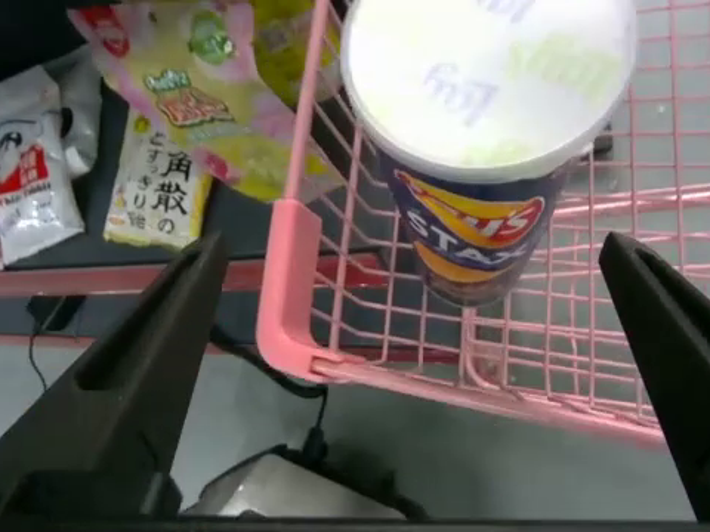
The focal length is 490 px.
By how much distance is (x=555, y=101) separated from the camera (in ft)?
0.34

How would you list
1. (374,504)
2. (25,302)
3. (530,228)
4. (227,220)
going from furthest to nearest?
1. (25,302)
2. (374,504)
3. (227,220)
4. (530,228)

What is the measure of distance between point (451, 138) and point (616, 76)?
0.04 meters

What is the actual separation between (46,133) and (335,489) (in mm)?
599

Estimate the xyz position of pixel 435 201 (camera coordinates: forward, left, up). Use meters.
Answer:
(0.136, -0.023, 0.018)

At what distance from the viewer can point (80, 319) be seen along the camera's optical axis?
3.701ft

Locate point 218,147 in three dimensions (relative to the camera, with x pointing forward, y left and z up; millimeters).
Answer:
(425, 119, 104)

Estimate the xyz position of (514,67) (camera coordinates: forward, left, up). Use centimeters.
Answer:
(10.7, -3.6, 4.5)

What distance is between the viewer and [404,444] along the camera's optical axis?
3.014 feet

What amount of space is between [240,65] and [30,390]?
1.24 meters

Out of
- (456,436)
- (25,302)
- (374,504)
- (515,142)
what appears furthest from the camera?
(25,302)

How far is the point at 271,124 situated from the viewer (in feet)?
1.23

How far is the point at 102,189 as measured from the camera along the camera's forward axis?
595 mm

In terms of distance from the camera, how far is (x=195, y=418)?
1.06m

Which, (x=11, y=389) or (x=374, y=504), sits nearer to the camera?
(x=374, y=504)

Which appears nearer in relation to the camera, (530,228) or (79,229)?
(530,228)

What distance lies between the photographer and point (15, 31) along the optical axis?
0.63 meters

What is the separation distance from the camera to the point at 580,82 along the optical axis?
0.10 m

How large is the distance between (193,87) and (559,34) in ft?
1.04

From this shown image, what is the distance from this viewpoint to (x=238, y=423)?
1015 millimetres

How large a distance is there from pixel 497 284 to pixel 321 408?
2.552ft

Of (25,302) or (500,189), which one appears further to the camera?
(25,302)

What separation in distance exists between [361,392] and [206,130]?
26.34 inches
